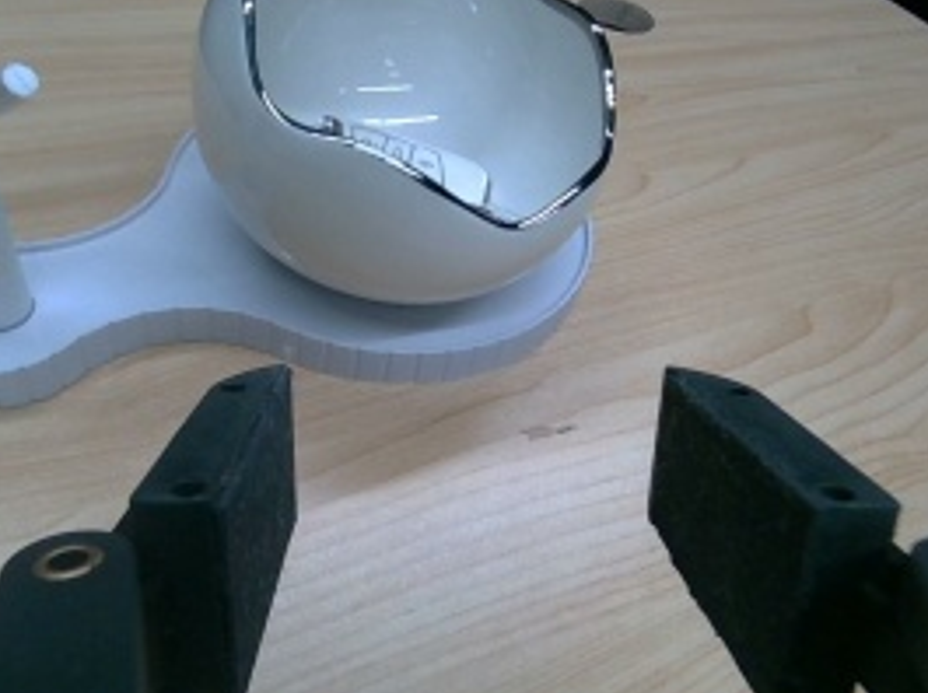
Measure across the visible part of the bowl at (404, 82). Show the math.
Real size: about 13.0 cm
Edges: (197, 133), (611, 133)
Size in the image = 611 - 197 = 414 px
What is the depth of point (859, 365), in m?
0.301
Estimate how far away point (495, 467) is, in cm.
24.5
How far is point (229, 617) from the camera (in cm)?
7.4
